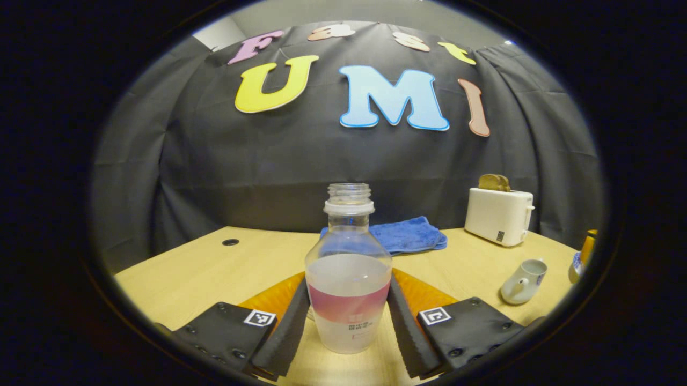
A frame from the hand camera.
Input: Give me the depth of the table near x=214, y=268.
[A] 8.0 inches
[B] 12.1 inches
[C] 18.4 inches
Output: [B]
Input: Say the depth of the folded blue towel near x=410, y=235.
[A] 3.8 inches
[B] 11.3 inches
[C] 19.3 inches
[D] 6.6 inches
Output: [C]
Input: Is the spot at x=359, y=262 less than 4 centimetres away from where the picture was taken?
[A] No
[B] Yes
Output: [A]
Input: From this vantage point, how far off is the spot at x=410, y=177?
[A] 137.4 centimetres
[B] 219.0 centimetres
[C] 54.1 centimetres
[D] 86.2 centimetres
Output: [C]
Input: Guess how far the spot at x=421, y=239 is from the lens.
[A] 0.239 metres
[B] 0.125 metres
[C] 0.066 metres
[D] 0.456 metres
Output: [D]
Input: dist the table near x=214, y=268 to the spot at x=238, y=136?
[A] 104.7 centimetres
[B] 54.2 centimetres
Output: [B]
